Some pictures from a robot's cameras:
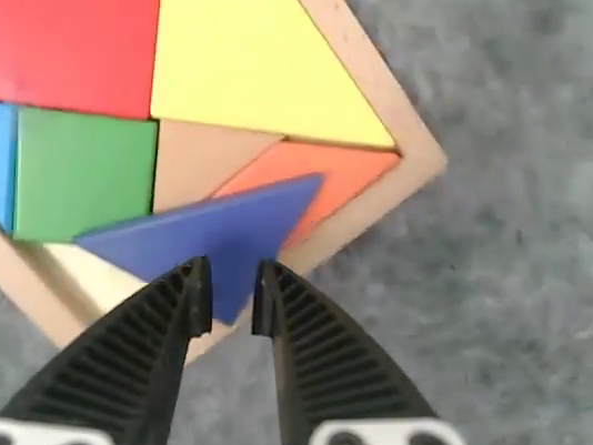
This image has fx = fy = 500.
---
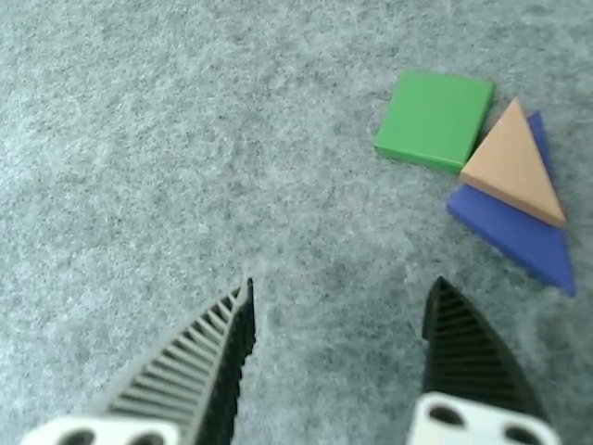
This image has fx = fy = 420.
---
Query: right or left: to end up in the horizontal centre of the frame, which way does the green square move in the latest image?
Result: Left.
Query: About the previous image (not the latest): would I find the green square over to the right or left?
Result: Left.
